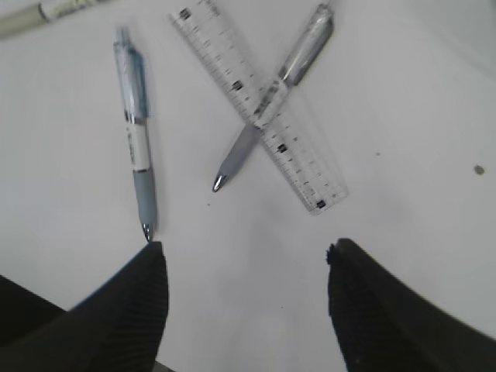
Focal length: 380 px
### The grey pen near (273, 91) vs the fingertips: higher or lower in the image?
higher

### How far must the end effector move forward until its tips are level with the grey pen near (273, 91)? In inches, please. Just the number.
5.5

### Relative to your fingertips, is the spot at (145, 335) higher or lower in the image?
lower

